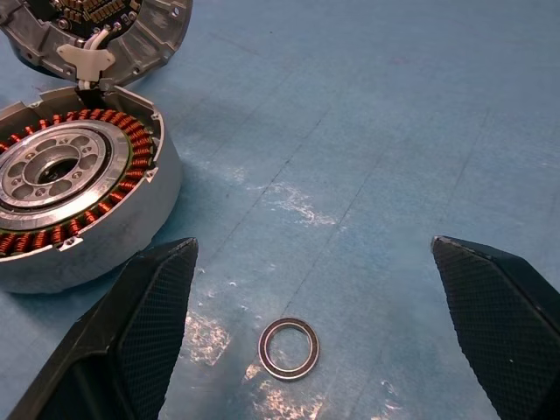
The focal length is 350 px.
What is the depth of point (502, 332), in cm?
7.1
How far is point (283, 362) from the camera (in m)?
0.122
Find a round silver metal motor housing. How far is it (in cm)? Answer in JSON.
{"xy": [65, 166], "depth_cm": 15.4}
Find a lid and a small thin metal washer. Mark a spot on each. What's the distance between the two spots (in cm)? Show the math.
Lid: at (106, 43), depth ≈ 15.9 cm
Small thin metal washer: at (281, 324), depth ≈ 12.9 cm
Offset in the image plane ≈ 14.5 cm
Depth offset = 15.9 - 12.9 = 3.0 cm
Straight-line distance = √(offset in the image plane² + depth offset²) = √(14.5² + 3.0²) = 14.8 cm
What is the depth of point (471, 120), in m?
0.183
